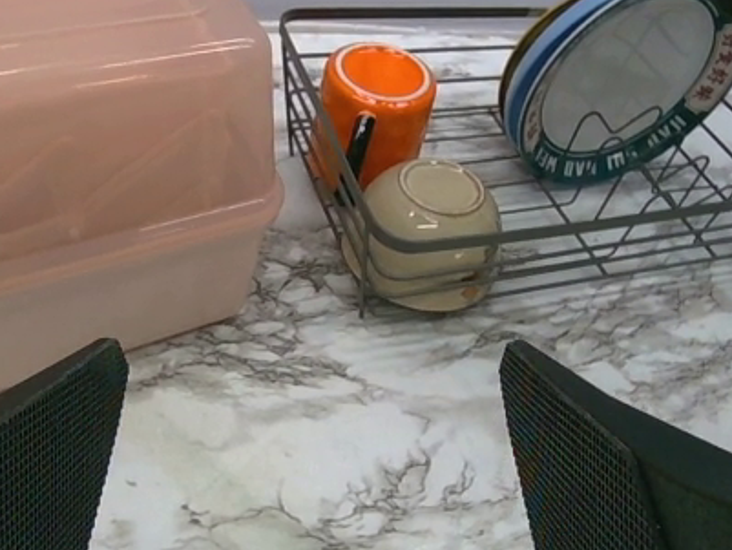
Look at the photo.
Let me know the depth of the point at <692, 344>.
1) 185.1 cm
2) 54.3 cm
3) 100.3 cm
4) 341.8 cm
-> 2
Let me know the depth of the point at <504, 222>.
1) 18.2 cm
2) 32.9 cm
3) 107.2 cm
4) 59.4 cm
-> 4
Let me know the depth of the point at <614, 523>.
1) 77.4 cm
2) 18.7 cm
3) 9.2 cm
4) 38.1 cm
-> 3
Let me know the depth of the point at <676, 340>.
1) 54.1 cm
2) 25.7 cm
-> 1
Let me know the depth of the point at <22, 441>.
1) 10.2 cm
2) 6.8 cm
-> 1
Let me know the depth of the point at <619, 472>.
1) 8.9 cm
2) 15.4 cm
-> 1
